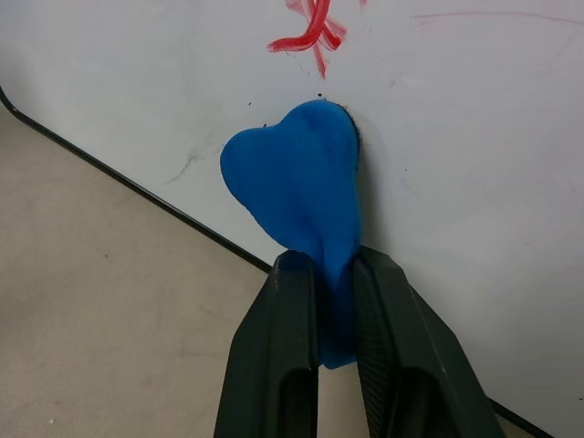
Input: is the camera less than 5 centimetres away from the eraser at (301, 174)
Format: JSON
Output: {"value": false}
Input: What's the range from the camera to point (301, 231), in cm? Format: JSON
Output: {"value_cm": 9.0}
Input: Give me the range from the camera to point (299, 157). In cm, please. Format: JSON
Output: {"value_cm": 8.7}
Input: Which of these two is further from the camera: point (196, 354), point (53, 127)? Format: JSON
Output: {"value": "point (53, 127)"}
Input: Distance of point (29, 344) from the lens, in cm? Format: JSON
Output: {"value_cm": 12.8}
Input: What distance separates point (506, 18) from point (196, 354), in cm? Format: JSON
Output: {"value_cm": 13.1}
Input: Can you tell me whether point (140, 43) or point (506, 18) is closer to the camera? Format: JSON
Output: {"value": "point (506, 18)"}
